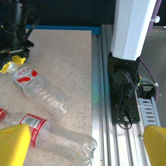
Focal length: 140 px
How far left/right must the TCP travel to sit in line with the red-capped bottle at pixel (x=60, y=136)?
For the red-capped bottle at pixel (x=60, y=136): 53 mm left.
In the gripper's own coordinates, how far up or down is the red-capped bottle at pixel (x=60, y=136) from its approach axis?
Target offset 153 mm down.
if the hand moves 270 mm straight ahead, does it still fall short of the red-capped bottle at pixel (x=60, y=136)
No.
